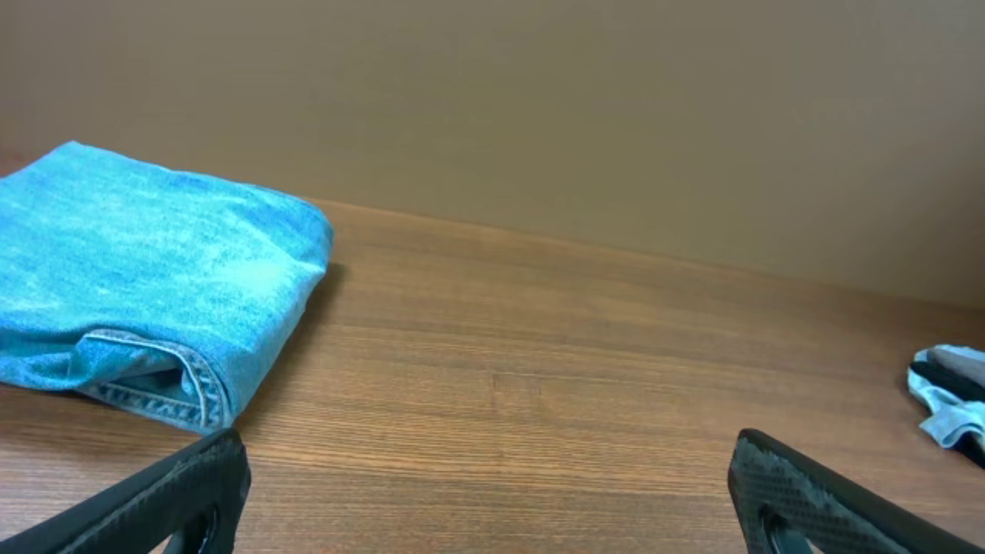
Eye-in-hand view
How big is the sideways gap from the hand to the pale blue cloth seen at (165, 262), and which way? Left 22.1 cm.
how far do the fingers have to go forward to get to the pale blue cloth seen at (165, 262) 23.3 cm.
